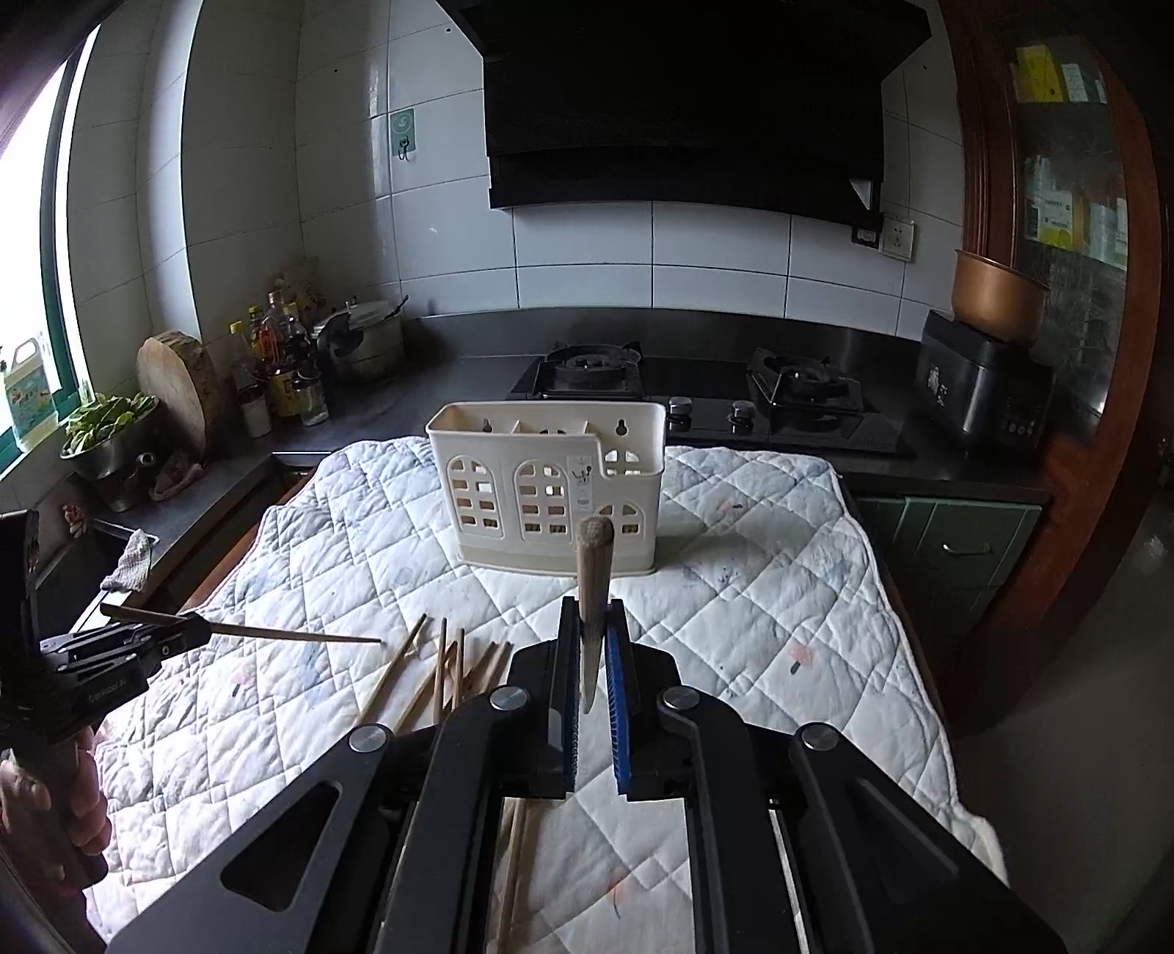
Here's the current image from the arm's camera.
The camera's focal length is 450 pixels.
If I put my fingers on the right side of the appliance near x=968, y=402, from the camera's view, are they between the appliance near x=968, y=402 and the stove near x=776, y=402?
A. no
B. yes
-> A. no
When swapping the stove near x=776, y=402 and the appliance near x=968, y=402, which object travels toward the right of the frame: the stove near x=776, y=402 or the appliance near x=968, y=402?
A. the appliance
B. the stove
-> B. the stove
